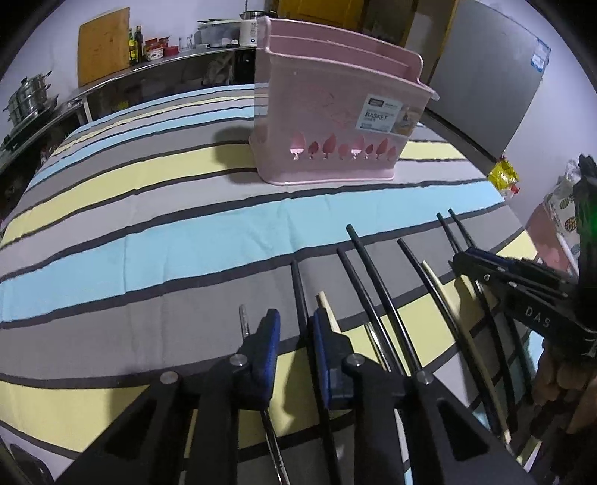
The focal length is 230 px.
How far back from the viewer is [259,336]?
9.2 cm

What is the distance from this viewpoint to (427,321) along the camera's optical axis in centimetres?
13.5

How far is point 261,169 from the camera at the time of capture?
18.7cm

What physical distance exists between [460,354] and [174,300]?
0.642 ft

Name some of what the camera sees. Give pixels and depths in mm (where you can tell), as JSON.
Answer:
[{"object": "fridge", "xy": [485, 75]}, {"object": "black chopstick", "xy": [300, 294], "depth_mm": 134}, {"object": "steel counter", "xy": [59, 113]}, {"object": "pink utensil basket", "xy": [328, 126], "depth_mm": 154}]

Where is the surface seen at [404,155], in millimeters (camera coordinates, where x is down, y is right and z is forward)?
(-133, 143, 255)

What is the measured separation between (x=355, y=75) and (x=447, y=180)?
0.20 metres

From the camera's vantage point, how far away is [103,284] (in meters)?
0.11

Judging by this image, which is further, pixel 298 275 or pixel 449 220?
pixel 449 220

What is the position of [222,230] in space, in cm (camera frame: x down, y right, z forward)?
(-1.8, -5.0, 15.0)

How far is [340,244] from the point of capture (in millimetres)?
158

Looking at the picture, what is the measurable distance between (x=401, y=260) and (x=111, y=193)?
25.6 cm

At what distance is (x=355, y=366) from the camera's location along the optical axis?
7.2cm

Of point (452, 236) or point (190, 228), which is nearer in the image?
point (190, 228)

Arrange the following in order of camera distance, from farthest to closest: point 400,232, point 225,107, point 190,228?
point 225,107, point 400,232, point 190,228

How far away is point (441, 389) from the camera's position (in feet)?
0.18

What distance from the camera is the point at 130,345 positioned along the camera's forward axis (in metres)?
0.10

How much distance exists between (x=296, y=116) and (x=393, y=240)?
11.8cm
